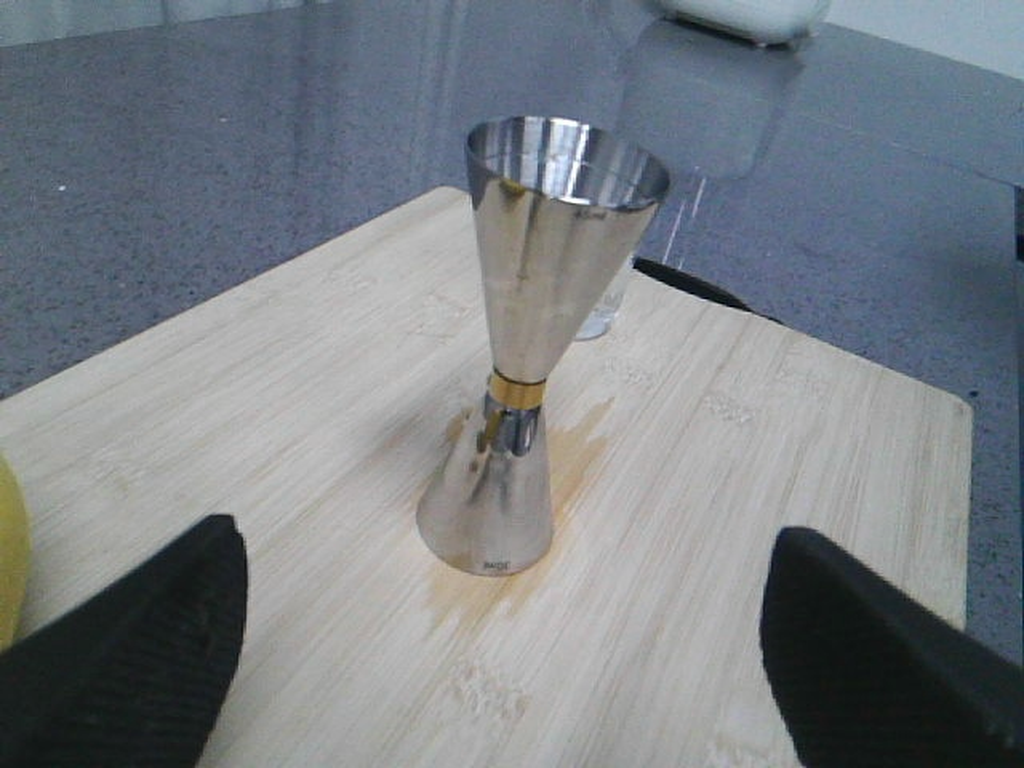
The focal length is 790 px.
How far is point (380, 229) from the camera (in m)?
0.374
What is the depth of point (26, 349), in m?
0.286
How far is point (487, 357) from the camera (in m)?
0.306
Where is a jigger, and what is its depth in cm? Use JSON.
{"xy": [546, 232], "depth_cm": 16.5}
